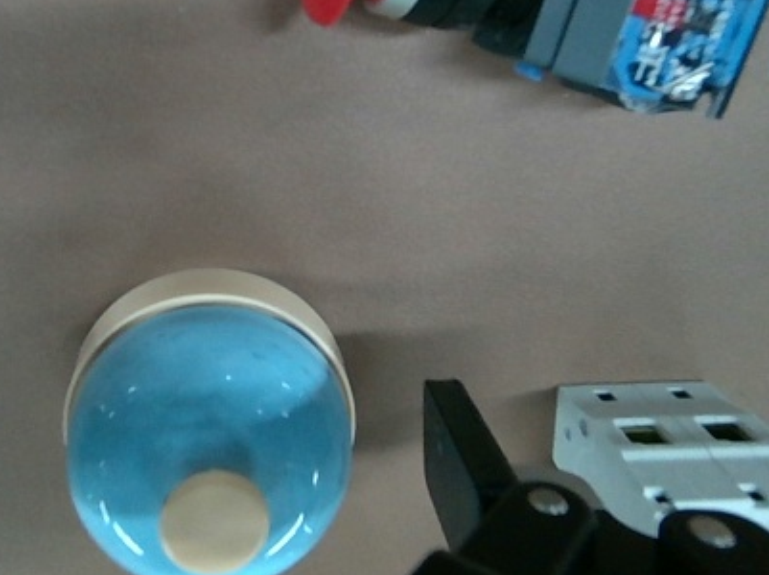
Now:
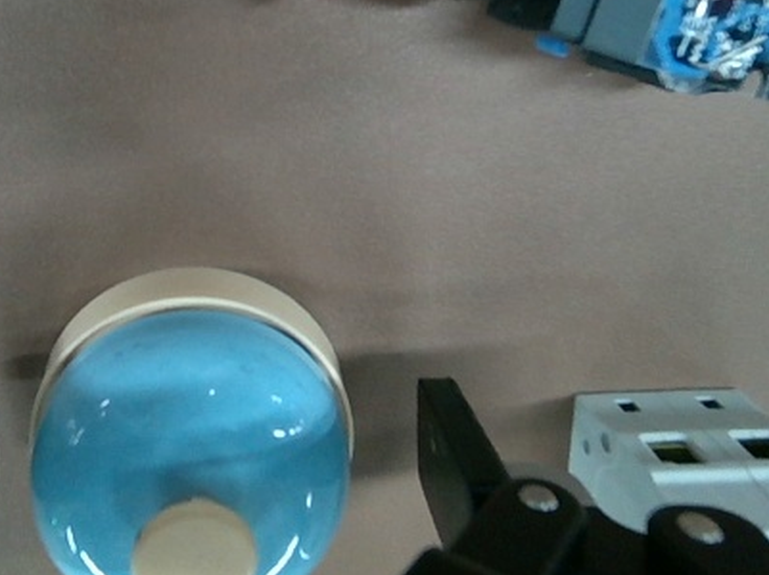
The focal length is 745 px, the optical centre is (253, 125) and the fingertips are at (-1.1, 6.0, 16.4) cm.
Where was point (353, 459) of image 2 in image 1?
[355, 443]
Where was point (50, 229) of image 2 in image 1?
[80, 233]
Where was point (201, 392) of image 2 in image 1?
[219, 377]
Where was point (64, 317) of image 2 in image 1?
[94, 312]
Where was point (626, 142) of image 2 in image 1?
[599, 156]
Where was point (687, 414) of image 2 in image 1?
[658, 403]
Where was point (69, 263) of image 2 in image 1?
[99, 264]
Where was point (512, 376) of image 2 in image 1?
[500, 368]
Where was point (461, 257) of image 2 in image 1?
[451, 259]
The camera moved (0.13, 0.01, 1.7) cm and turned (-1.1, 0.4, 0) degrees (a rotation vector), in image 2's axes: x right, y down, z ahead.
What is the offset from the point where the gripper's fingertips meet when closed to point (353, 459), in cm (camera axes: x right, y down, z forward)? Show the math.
Match in image 1: (355, 443)
Lens distortion: small
With the camera's turn undone = (355, 443) rotated by (1.1, -0.4, 0) degrees = (349, 426)
Shift in y = 426 − 459 = -33 px
Pixels from centre = 426 − 125 = 301 px
Depth = (focal length × move down − pixels from centre × move ahead) ÷ shift = (745 × 0.01 − 301 × 1.7) ÷ (-33) = (7.45 − 511.7) ÷ (-33) = -504.25 ÷ (-33) = 15.3 cm
Right of the camera = (x − centre x) × depth ÷ focal length = (353 − 253) × 15.3 ÷ 745 = 2.1 cm
Down from the camera = (y − centre y) × depth ÷ focal length = (459 − 125) × 15.3 ÷ 745 = 6.9 cm
Offset = (right, down, depth) − fingertips = (2.1, 6.9, 15.3) − (-1.1, 6.0, 16.4) = (3.2, 0.9, -1.1) cm
Between the fingers? maybe
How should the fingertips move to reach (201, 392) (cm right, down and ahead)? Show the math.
Match in image 1: (219, 377)
Lens distortion: small
With the camera's turn undone = (219, 377) rotated by (1.1, -0.4, 0) degrees = (214, 361)
Shift in y = 361 − 392 = -31 px
Pixels from centre = 361 − 125 = 236 px
Depth = (focal length × move down − pixels from centre × move ahead) ÷ shift = (745 × 0.01 − 236 × 1.7) ÷ (-31) = (7.45 − 401.2) ÷ (-31) = -393.75 ÷ (-31) = 12.7 cm
Right of the camera = (x − centre x) × depth ÷ focal length = (201 − 253) × 12.7 ÷ 745 = -0.9 cm
Down from the camera = (y − centre y) × depth ÷ focal length = (392 − 125) × 12.7 ÷ 745 = 4.6 cm
Offset = (right, down, depth) − fingertips = (-0.9, 4.6, 12.7) − (-1.1, 6.0, 16.4) = (0.2, -1.4, -3.7) cm
Between the fingers? no
